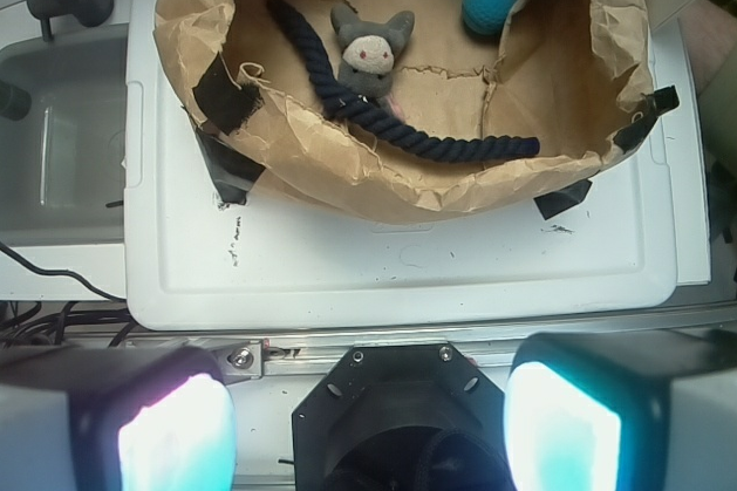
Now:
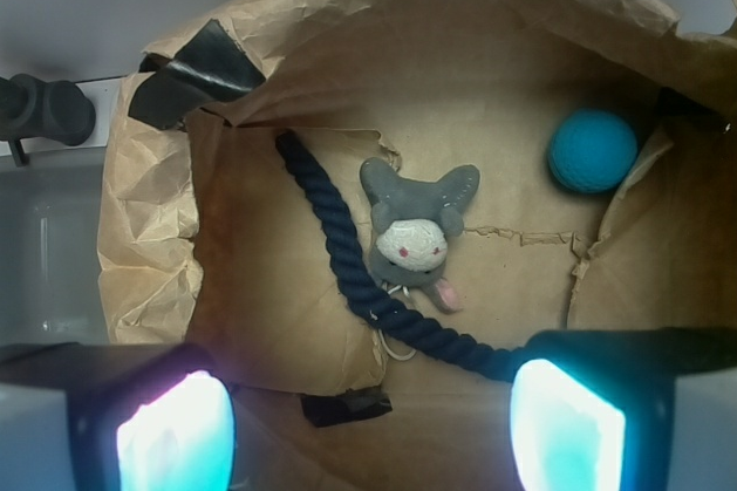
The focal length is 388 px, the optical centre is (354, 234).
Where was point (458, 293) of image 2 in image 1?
[404, 110]
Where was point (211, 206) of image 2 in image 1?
hidden
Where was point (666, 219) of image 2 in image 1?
[547, 57]
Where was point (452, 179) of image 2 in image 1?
[396, 19]
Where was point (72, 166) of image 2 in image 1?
[91, 42]
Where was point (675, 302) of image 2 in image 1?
[560, 113]
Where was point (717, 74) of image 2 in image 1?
out of view
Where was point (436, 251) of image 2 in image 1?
[385, 55]
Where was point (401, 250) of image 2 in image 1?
[361, 53]
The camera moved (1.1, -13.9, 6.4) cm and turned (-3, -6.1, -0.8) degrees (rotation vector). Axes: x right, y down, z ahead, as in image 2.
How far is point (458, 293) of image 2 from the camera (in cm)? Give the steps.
In image 1: (404, 110)
Lens distortion: small
With the camera's turn undone = (404, 110) rotated by (3, 6.1, 0.8) degrees = (450, 85)
Shift in y = 85 - 293 = -208 px
Pixels from centre = 85 - 234 = -149 px
Depth = (focal length * move down - pixels from centre * move ahead) / shift = (388 * (-13.9) - (-149) * 6.4) / (-208) = (-5393.2 - (-953.6)) / (-208) = -4439.6 / (-208) = 21.3 cm
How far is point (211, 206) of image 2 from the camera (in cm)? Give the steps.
In image 1: hidden, so can't triangulate
Depth by eye ~ 22.2 cm
